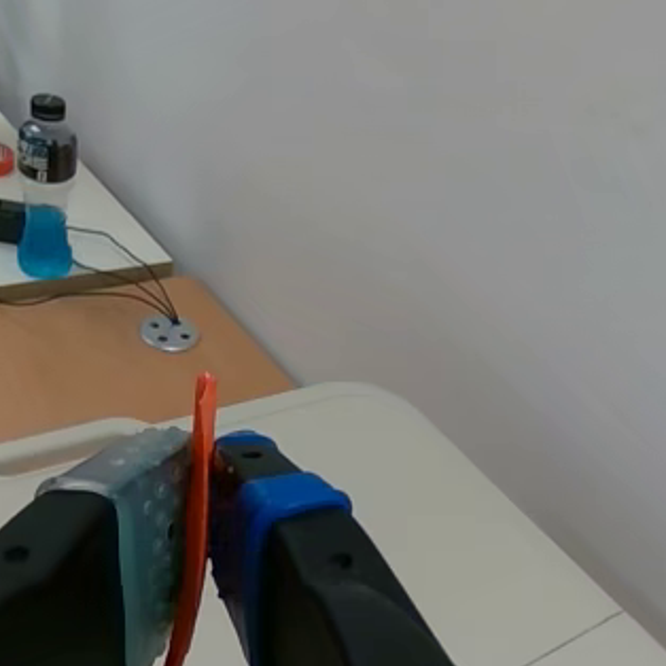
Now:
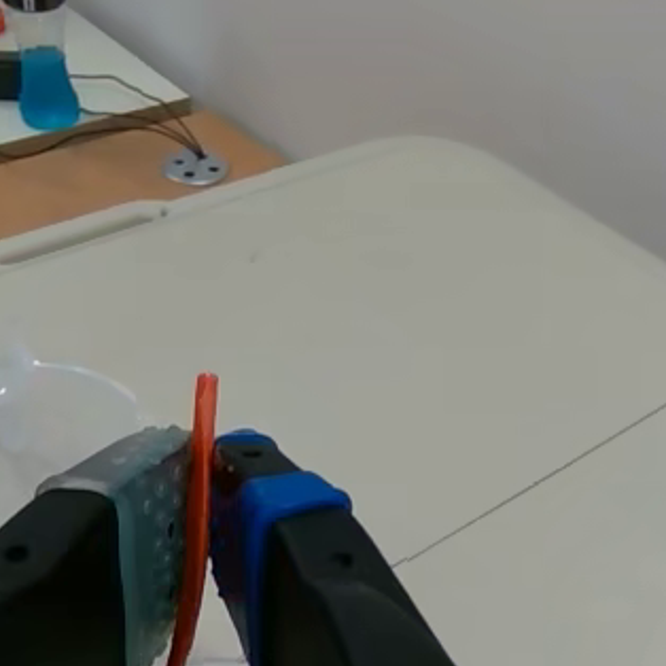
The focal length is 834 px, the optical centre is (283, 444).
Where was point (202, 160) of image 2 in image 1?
[176, 326]
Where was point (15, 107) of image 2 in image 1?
[14, 252]
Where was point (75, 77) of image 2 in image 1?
[71, 229]
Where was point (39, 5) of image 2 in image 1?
[51, 178]
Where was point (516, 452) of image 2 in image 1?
out of view
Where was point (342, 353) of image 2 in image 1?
hidden
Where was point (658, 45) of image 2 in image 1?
[565, 334]
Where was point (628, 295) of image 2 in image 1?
[510, 561]
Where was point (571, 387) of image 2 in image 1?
[451, 645]
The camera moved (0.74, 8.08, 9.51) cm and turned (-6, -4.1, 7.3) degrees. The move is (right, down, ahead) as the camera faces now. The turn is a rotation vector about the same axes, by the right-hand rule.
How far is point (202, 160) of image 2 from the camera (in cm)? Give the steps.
Same point in image 1: (176, 326)
Lens distortion: small
Corrected for the turn = (176, 326) rotated by (6, 4.1, -7.3) degrees = (215, 248)
Disparity in y = 248 - 160 = 88 px
Pixels from centre = 248 - 444 = -196 px
Depth = (focal length · move down - pixels from centre · move ahead) / disparity = (834 · 8.08 - (-196) · 9.51) / 88 = (6738.72 - (-1863.96)) / 88 = 8602.68 / 88 = 97.8 cm
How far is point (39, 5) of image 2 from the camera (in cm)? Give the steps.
Same point in image 1: (51, 178)
Lens distortion: too large to triangulate
Depth by eye ≈ 87.3 cm
